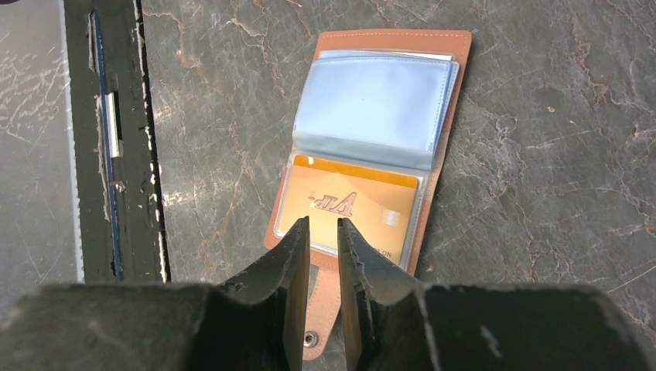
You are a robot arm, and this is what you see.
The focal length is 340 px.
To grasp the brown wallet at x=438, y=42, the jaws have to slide right.
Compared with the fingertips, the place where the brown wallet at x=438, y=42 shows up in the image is higher.
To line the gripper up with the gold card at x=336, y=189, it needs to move 0.008 m to the right.
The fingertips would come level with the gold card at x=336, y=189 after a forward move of 0.052 m.
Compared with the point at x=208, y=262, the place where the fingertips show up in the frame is higher.
